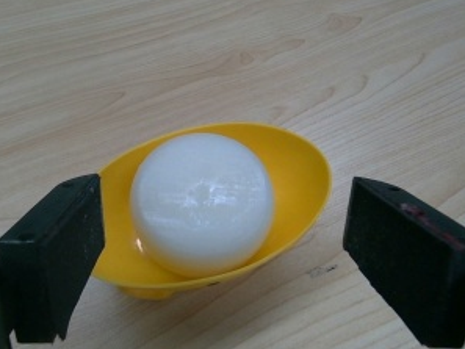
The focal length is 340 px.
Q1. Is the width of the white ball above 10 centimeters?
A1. No.

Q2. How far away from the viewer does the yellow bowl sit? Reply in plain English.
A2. From the lens, the yellow bowl is about 17.8 centimeters away.

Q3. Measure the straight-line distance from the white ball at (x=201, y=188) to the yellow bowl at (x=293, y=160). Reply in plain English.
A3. The white ball at (x=201, y=188) and the yellow bowl at (x=293, y=160) are 6.0 centimeters apart.

